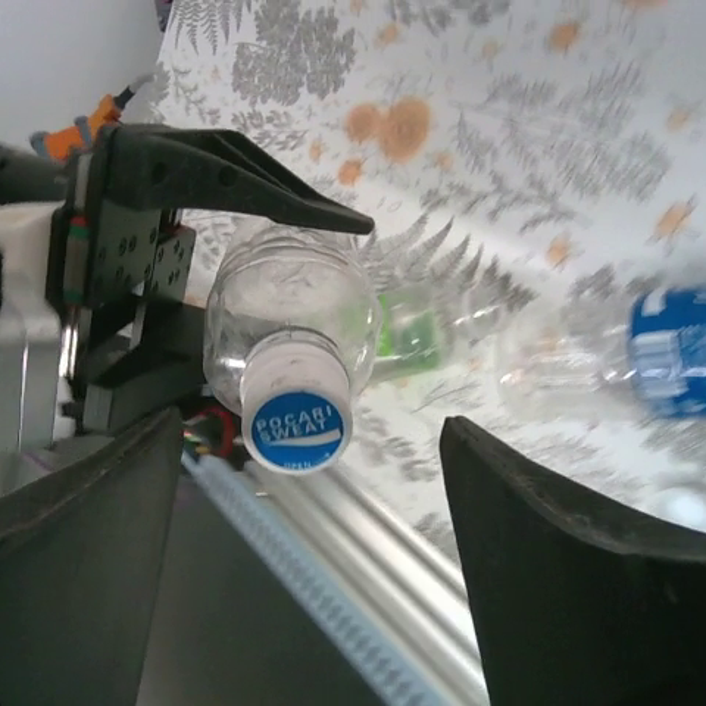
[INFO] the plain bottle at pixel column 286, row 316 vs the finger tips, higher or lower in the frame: higher
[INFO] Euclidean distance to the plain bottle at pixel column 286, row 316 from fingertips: 4 cm
